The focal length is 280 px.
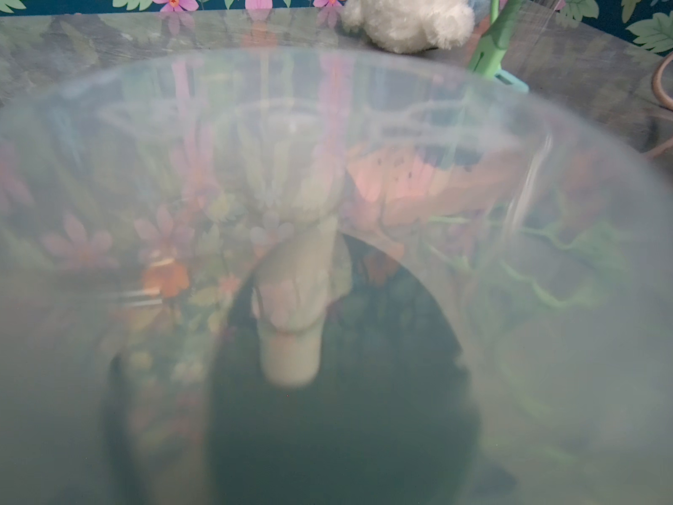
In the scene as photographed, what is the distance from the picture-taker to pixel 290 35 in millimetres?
364

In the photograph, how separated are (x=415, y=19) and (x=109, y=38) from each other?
34.6 cm

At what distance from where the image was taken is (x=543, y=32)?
0.51 metres

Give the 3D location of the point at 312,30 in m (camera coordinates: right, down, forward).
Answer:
(-0.035, -0.283, 0.385)

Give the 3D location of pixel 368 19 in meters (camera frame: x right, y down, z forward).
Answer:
(0.036, -0.267, 0.355)

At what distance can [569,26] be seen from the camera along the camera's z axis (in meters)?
0.55

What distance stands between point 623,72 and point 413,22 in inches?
12.22

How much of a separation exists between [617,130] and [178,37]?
486 millimetres

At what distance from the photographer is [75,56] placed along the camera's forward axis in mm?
260

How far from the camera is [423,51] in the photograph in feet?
1.22

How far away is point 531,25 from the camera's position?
53.0 cm

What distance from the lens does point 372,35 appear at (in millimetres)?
363

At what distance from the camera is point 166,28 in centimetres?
33.0

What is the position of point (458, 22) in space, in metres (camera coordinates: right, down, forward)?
(0.124, -0.226, 0.318)

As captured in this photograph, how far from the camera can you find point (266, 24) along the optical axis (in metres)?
0.38
